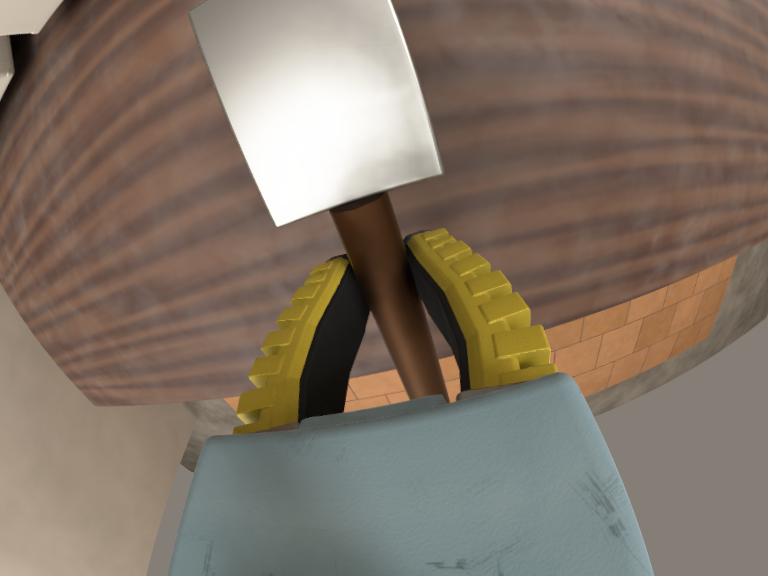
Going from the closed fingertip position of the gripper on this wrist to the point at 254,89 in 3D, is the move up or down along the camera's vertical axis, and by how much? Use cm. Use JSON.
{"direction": "up", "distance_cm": 6.3}

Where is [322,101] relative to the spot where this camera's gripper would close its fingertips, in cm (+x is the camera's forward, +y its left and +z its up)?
(-5.0, 2.2, 5.7)

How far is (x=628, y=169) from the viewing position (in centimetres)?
18.1

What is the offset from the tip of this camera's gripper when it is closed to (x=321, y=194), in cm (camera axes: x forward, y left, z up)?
(-3.1, 2.4, 2.9)

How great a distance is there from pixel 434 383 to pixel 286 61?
0.534ft

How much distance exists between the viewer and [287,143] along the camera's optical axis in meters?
0.098

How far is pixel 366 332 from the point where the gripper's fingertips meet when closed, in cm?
13.5

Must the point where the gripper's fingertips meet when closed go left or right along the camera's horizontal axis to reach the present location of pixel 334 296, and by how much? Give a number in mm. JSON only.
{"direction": "left", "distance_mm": 20}

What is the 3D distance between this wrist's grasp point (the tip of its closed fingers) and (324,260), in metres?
0.100

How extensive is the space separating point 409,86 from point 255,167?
2.45 inches

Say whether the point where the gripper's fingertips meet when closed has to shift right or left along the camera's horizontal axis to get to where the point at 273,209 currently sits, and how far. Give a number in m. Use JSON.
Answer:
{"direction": "left", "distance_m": 0.044}

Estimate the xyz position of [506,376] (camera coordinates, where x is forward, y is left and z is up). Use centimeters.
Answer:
(6.1, -2.6, -1.9)

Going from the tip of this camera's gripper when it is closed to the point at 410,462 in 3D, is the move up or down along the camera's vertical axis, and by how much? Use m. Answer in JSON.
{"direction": "down", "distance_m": 0.032}

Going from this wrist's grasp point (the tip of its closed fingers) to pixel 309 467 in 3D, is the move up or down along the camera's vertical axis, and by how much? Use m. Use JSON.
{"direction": "down", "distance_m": 0.036}

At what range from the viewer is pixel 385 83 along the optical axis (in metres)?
0.088

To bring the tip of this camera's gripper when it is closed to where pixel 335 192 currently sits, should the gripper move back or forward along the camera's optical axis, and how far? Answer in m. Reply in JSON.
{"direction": "back", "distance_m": 0.031}

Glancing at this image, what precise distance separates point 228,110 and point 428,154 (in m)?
0.075

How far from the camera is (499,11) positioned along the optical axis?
0.423 feet

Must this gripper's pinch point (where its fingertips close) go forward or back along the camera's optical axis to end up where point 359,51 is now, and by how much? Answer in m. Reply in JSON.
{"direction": "back", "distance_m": 0.059}

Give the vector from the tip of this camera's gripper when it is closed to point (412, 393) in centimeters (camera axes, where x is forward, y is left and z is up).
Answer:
(2.6, -1.5, -6.5)
